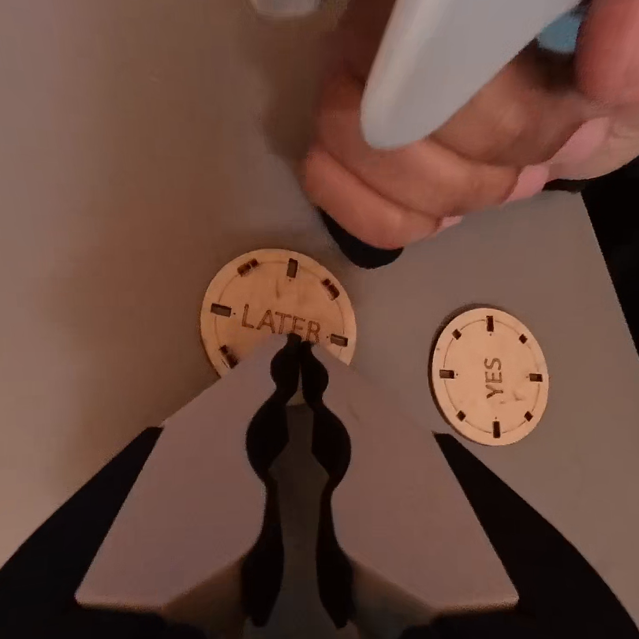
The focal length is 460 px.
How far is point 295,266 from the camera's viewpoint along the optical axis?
16.4 centimetres

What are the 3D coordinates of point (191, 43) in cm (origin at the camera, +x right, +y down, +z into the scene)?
(-4.4, -8.9, 17.3)

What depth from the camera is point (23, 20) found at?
0.155 meters

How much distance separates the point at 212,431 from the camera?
0.093 m

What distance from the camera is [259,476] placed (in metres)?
0.081

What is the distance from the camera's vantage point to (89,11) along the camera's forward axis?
0.164 metres

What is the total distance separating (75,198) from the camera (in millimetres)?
146

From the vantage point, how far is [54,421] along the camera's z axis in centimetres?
12.6

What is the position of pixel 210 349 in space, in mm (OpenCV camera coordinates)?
(-34, 12, 146)

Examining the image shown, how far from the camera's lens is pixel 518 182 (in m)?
0.114

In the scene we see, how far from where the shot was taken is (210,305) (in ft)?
0.490
